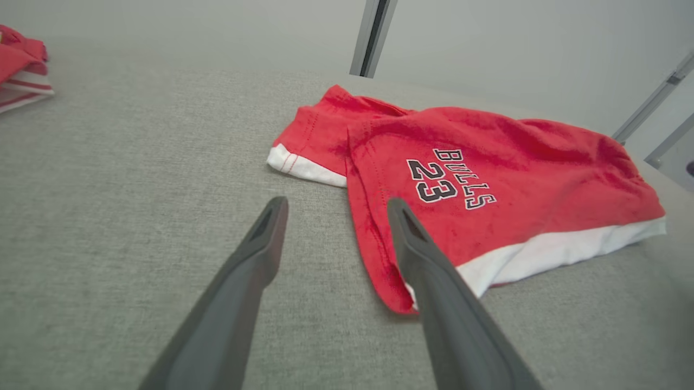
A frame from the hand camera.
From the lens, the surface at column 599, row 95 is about 83.8 centimeters away.
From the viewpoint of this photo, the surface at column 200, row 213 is 15.7 centimeters away.
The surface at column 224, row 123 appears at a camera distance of 22.2 centimeters.
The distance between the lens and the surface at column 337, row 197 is 18.8 centimeters.
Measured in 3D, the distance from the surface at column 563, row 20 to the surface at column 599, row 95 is 34.0 centimeters.
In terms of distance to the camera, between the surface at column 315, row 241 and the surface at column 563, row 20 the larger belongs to the surface at column 563, row 20.
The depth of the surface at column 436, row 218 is 18.2 centimeters.
